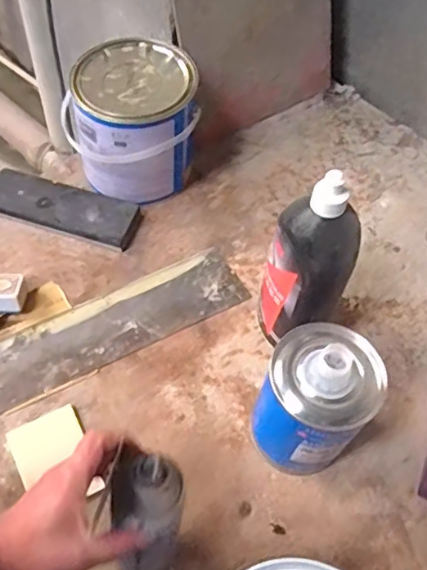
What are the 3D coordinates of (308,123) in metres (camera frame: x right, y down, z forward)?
(0.138, -0.236, 0.871)

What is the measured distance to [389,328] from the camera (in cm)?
71.3

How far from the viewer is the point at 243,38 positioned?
794 mm

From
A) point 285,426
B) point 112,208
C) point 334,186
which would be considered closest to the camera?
point 334,186

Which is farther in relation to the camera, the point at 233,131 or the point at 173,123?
the point at 233,131

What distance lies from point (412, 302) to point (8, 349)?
19.12 inches

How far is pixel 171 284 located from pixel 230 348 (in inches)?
4.47

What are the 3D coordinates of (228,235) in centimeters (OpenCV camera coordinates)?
(1.9, -6.6, 77.4)

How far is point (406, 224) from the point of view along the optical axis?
79.2 centimetres

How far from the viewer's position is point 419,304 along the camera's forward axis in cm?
72.9

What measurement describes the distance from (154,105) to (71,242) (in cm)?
20.7

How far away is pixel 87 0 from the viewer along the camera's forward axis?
0.973 m

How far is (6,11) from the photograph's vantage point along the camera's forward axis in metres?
1.737

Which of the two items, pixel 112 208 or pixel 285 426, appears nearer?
pixel 285 426

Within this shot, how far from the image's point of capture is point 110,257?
74.9cm

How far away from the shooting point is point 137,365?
2.207ft

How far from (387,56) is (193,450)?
2.076ft

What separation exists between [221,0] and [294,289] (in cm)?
40.9

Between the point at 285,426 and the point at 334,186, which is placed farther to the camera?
the point at 285,426

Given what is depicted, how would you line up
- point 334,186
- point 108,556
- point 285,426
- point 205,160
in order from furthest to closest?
point 205,160 → point 285,426 → point 334,186 → point 108,556

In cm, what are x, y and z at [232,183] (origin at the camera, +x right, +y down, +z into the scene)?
(2.6, -14.1, 81.7)

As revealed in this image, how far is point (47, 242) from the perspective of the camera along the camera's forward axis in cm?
75.2

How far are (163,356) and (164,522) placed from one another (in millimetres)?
255
